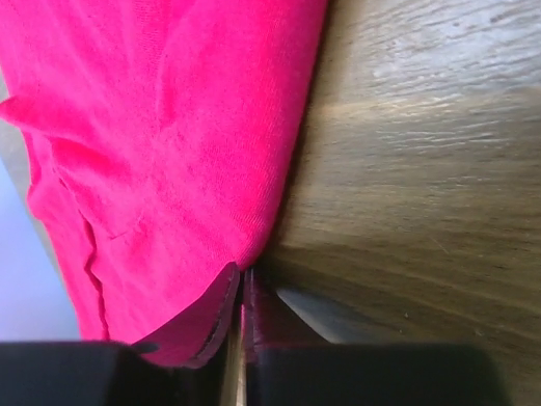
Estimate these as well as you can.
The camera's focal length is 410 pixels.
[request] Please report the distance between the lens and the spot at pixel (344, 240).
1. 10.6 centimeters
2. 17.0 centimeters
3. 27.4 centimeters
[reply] 1
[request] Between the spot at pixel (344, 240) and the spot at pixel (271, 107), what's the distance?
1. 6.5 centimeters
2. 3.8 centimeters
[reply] 2
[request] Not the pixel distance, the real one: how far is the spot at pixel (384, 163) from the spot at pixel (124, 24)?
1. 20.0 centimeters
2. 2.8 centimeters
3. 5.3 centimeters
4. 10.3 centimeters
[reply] 4
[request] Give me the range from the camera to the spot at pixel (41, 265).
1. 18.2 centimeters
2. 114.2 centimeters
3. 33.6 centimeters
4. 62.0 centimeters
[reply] 4
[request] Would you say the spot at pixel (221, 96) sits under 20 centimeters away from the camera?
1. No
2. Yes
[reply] 2
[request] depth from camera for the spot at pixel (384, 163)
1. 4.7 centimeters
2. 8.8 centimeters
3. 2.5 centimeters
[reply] 2
